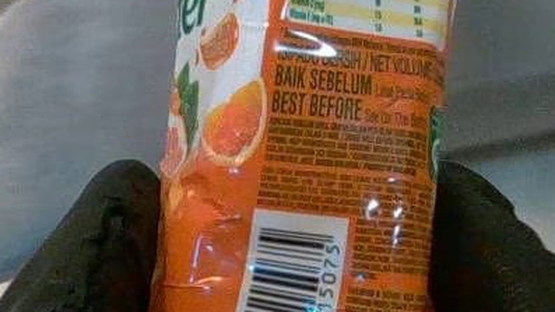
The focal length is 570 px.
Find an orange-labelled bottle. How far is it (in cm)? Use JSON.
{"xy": [325, 111], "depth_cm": 7.1}
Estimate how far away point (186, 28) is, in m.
0.084
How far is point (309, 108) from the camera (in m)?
0.071
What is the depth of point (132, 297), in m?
0.072
